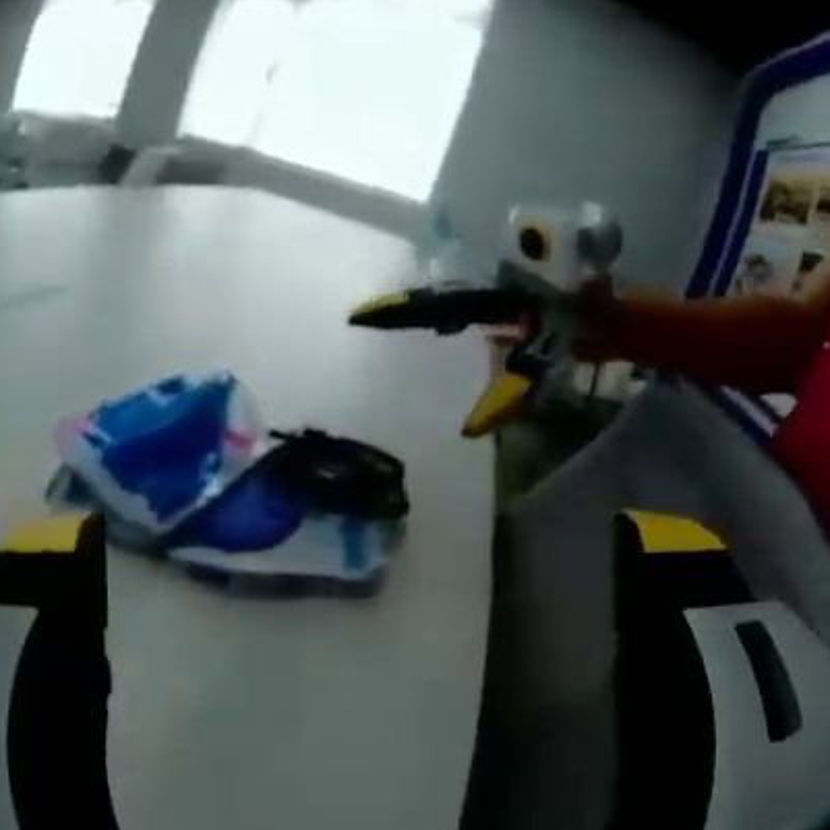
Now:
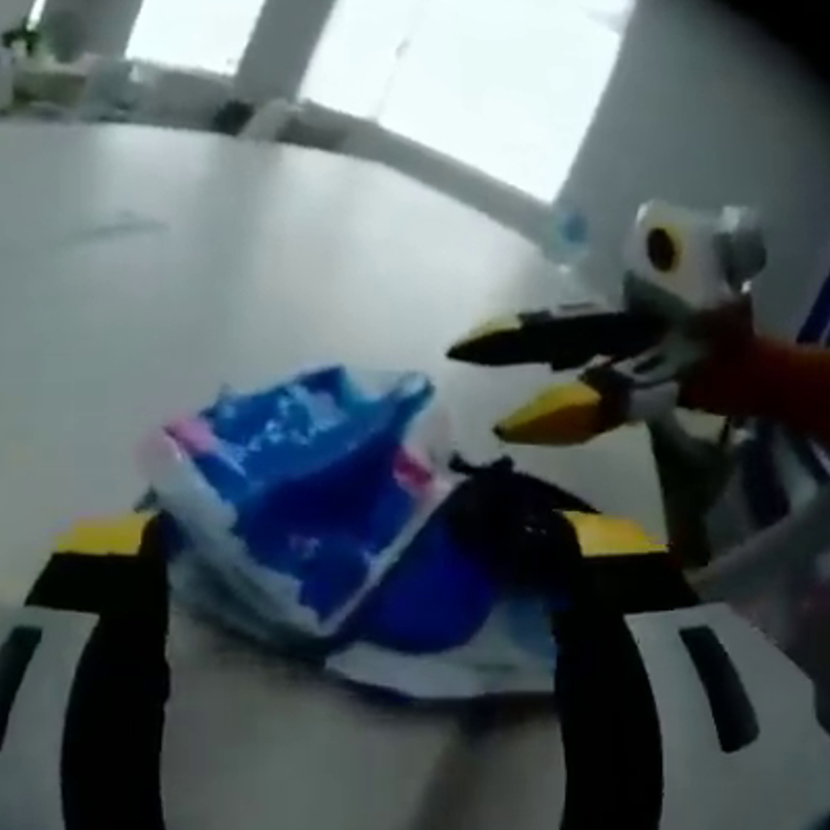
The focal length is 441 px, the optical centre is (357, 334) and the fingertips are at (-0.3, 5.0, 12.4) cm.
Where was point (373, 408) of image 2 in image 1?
[195, 395]
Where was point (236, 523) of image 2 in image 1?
[107, 463]
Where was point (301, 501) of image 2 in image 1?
[146, 452]
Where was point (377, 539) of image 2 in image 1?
[205, 478]
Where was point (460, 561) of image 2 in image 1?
[274, 495]
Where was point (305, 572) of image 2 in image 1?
[152, 494]
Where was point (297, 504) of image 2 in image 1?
[143, 453]
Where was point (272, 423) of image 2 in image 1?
[129, 409]
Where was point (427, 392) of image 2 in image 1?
[232, 381]
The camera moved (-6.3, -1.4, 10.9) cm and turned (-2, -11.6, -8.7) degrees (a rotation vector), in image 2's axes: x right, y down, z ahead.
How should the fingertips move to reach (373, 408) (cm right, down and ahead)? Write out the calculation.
Match in image 1: (195, 395)
Lens distortion: too large to triangulate
Estimated depth ≈ 19.2 cm
Right of the camera = (x − centre x) × depth ÷ focal length = (373 − 357) × 19.2 ÷ 441 = 0.7 cm
Down from the camera = (y − centre y) × depth ÷ focal length = (408 − 334) × 19.2 ÷ 441 = 3.2 cm
From the fingertips = (right, down, depth) − fingertips = (0.7, 3.2, 19.2) − (-0.3, 5.0, 12.4) = (1.0, -1.8, 6.8) cm
Between the fingers? no
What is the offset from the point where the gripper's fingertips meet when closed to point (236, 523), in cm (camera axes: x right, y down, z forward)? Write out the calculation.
Match in image 1: (107, 463)
Lens distortion: significant, but it mostly cancels in the depth
Corrected for the turn = (107, 463) rotated by (2, 11.6, 8.7) degrees = (202, 407)
Disparity in y = 407 − 523 = -116 px
Pixels from centre = 407 − 334 = 73 px
Depth = (focal length × move down − pixels from centre × move ahead) ÷ disparity = (441 × (-1.4) − 73 × 10.9) ÷ (-116) = (-617.4 − 795.7) ÷ (-116) = -1413.1 ÷ (-116) = 12.2 cm
Right of the camera ≈ -3.7 cm
Down from the camera ≈ 5.8 cm
From the fingertips = (right, down, depth) − fingertips = (-3.7, 5.8, 12.2) − (-0.3, 5.0, 12.4) = (-3.4, 0.8, -0.2) cm
Between the fingers? maybe
